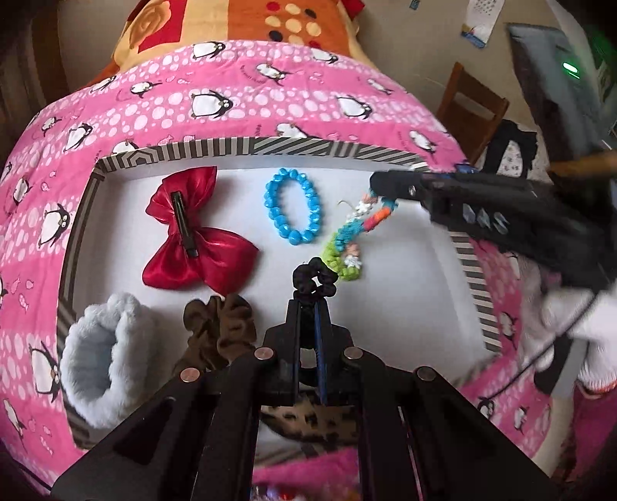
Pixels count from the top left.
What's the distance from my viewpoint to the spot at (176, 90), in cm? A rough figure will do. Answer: Its depth is about 22 cm.
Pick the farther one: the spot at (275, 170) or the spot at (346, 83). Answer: My answer is the spot at (346, 83).
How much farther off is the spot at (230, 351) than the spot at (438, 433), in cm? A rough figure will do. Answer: Around 7 cm, I think.
